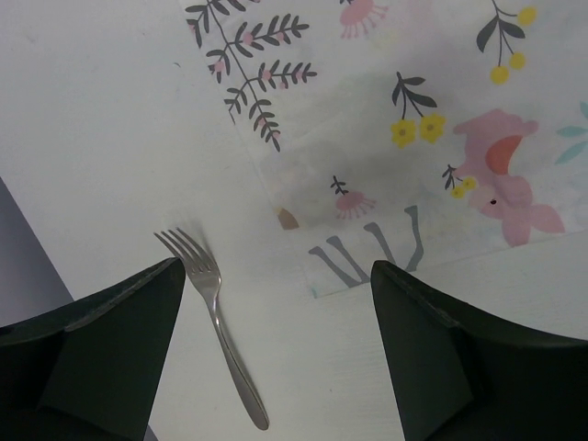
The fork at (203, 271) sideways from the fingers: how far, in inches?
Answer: left by 2.3
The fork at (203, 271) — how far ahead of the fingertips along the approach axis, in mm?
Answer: 60
